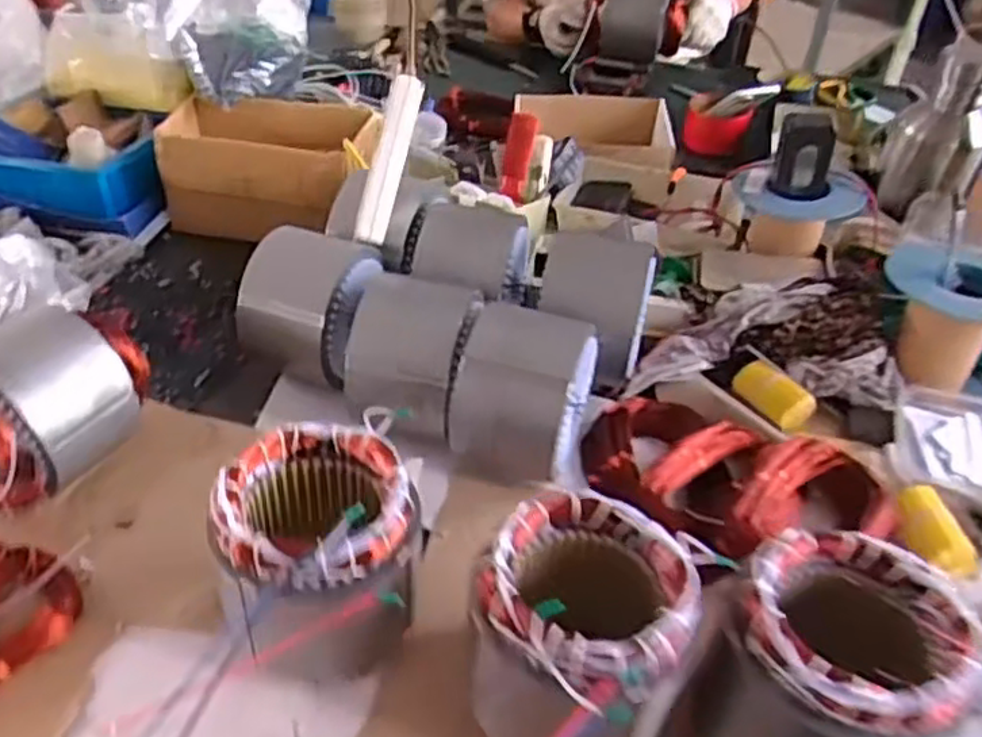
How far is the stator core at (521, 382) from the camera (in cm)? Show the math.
Edges: (521, 306), (521, 484)
Physical size ≈ 17.4 cm
Size in the image = 484 - 306 = 178 px
Focal length ≈ 820 px
Depth = focal length × physical size / size in the image = 820 × 17.4 / 178 = 80.2 cm
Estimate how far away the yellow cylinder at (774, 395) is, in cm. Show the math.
Edges: (736, 372), (806, 428)
Physical size ≈ 9.7 cm
Size in the image = √((806 - 736)² + (428 - 372)²) = 90 px
Depth = focal length × physical size / size in the image = 820 × 9.7 / 90 = 88.4 cm
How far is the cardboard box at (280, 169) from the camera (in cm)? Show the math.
Edges: (154, 139), (378, 142)
Physical size ≈ 31.5 cm
Size in the image = √((378 - 154)² + (142 - 139)²) = 224 px
Depth = focal length × physical size / size in the image = 820 × 31.5 / 224 = 115.3 cm
